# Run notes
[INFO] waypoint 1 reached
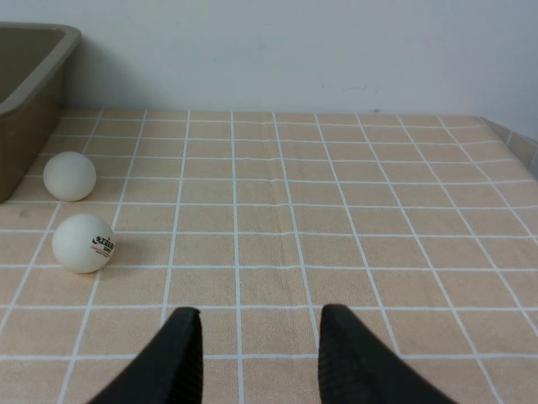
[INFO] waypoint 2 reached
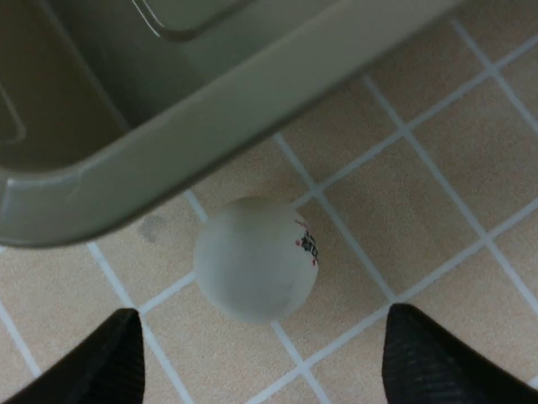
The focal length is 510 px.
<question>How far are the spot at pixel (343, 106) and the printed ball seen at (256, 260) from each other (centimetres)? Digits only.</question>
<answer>7.4</answer>
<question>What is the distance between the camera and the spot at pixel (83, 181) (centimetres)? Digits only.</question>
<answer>9.3</answer>
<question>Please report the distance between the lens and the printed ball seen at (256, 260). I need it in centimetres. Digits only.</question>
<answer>14.6</answer>
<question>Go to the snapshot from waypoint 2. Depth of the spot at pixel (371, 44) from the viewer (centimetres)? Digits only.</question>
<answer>9.8</answer>
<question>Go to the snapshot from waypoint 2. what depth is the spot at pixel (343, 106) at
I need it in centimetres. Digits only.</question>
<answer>18.9</answer>
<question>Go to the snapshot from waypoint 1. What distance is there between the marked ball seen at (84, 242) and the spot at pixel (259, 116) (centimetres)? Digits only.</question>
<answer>30.4</answer>
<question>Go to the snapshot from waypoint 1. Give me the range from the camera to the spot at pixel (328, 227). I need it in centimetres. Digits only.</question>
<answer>41.2</answer>
